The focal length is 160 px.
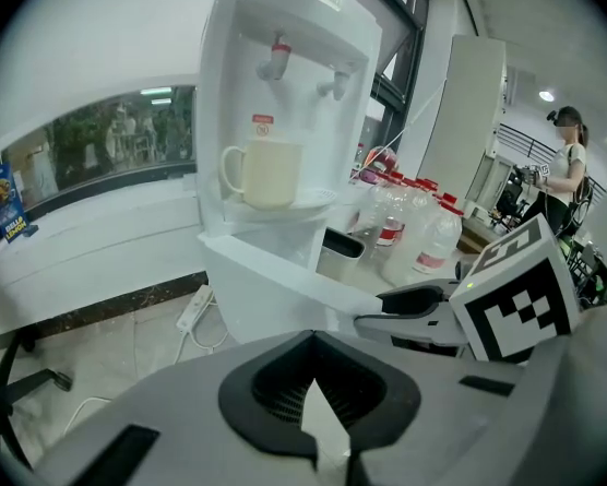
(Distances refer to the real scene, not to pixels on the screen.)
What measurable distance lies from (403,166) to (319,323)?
1.388 metres

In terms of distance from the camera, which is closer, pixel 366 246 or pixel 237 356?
pixel 237 356

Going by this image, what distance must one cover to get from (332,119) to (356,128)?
52 mm

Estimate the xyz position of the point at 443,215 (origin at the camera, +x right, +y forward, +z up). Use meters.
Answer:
(0.578, 0.553, 0.121)

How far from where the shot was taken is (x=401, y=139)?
1077mm

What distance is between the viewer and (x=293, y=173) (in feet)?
0.717

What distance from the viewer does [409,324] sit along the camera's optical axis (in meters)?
0.115

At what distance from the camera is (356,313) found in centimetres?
17.4

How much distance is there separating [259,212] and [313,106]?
0.215 meters

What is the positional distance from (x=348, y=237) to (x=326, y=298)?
60.8 centimetres

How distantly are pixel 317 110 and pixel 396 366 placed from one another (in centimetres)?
36.1

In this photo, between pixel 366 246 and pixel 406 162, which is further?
pixel 406 162

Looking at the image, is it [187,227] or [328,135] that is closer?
[328,135]

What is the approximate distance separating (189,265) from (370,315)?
61.3 cm

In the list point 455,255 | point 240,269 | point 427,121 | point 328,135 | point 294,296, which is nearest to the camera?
point 294,296

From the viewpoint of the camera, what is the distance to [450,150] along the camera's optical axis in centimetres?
83.0

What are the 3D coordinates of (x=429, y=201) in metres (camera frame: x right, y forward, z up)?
(0.591, 0.652, 0.204)

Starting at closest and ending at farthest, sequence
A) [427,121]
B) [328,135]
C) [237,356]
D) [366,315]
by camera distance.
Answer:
[237,356], [366,315], [328,135], [427,121]

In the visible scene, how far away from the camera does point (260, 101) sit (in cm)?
20.7

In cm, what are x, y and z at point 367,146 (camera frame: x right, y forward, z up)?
(56.1, 131.5, 87.1)

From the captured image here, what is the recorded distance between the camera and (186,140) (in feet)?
1.982

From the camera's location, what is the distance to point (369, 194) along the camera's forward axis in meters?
0.867

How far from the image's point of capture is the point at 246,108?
0.669 feet
